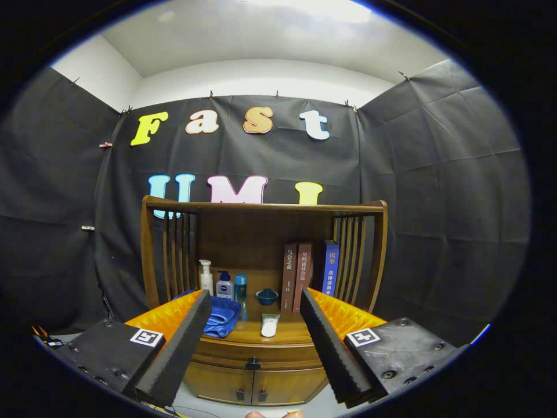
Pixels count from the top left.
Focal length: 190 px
What's the extra depth of the point at (361, 107) beyond the crowded countertop located at (248, 331)? (in mm) No need to be exact. -> It's 942 millimetres deeper.
What's the extra depth of the point at (208, 155) beyond the point at (329, 317)? (in mm) No need to be exact. -> It's 1159 millimetres deeper.
What's the extra depth of the point at (366, 165) beyond the point at (405, 289)? (in mm) No need to be exact. -> It's 518 millimetres deeper.
What's the extra depth of the point at (243, 108) beyond the point at (328, 208)? (in mm) No need to be exact. -> It's 912 millimetres deeper.
